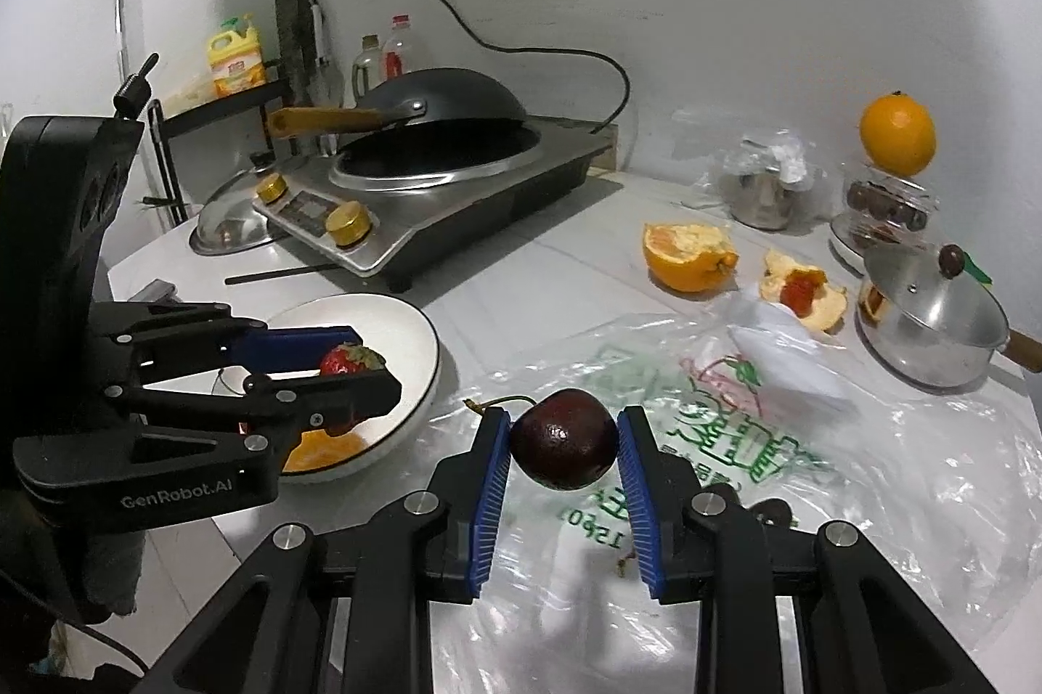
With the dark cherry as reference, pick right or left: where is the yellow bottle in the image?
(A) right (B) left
B

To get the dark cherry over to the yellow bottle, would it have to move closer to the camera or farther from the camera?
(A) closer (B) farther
B

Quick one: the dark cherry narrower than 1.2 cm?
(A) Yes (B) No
B

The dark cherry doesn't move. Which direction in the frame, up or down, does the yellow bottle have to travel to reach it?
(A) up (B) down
B

